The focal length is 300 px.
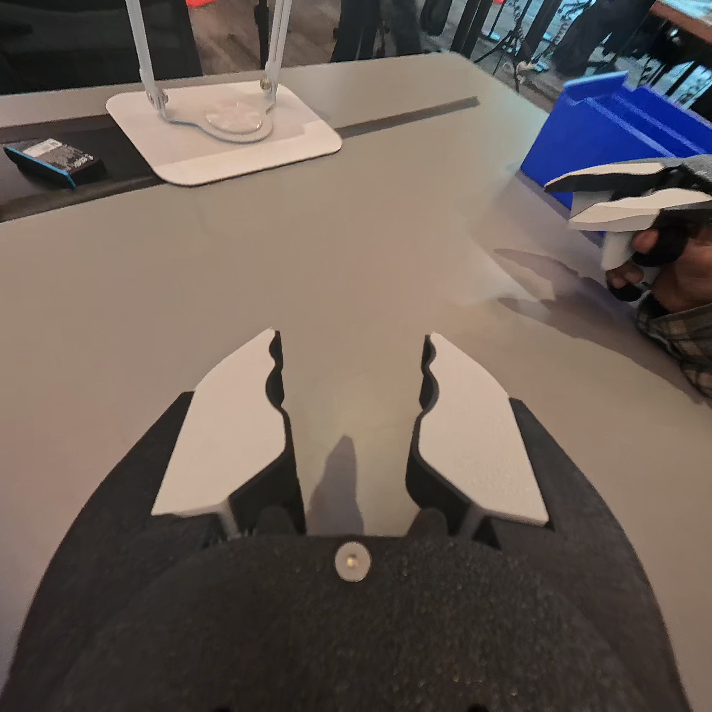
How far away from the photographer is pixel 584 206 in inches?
12.04

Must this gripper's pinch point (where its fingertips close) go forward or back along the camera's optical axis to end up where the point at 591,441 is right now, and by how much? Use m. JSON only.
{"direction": "forward", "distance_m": 0.115}

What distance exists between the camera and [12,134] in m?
0.280

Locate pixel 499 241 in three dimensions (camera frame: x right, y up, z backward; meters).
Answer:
(0.176, 0.141, -0.367)

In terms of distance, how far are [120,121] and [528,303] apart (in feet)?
1.563

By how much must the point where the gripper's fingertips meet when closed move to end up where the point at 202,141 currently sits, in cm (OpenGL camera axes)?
(-16.7, 22.6, -18.4)

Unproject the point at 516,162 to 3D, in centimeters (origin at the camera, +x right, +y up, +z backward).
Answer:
(25.5, 30.7, -47.4)

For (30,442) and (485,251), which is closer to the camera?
(30,442)

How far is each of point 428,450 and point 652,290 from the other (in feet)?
1.290

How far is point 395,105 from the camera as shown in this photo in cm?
47.4

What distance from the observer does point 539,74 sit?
3064mm

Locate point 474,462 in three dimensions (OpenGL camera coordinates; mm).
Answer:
(28, -25, -71)

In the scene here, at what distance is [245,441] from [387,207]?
34.5 cm

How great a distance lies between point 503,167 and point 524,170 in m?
0.031

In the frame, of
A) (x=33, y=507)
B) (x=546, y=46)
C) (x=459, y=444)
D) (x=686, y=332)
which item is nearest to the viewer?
(x=459, y=444)

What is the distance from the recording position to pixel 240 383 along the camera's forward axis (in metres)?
0.092

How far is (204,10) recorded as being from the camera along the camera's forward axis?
2.176m

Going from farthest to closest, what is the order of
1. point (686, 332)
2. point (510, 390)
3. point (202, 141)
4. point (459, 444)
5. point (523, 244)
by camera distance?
point (523, 244) → point (202, 141) → point (686, 332) → point (510, 390) → point (459, 444)

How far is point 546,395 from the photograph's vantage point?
0.272 m

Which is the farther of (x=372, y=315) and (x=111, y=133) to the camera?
(x=111, y=133)

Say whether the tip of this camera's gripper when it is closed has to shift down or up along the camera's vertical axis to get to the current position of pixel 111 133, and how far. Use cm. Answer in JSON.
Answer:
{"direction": "up", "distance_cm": 22.0}

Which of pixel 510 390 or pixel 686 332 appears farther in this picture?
pixel 686 332

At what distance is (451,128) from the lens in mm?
479

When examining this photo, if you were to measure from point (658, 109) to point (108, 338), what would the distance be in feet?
2.516

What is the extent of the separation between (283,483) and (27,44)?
121.5cm

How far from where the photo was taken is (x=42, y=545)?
156mm

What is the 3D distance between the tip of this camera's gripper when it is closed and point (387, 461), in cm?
11.3
